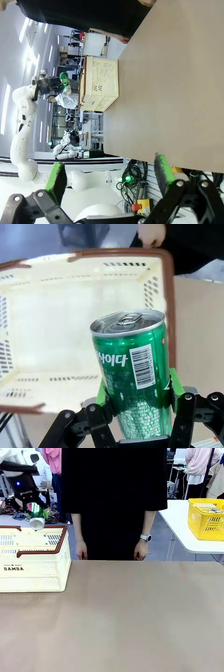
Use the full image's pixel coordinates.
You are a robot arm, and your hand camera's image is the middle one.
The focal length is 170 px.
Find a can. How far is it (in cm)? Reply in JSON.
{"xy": [132, 373], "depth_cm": 10.5}
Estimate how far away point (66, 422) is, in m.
0.093
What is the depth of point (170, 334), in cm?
25.0
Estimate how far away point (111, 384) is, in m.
0.114
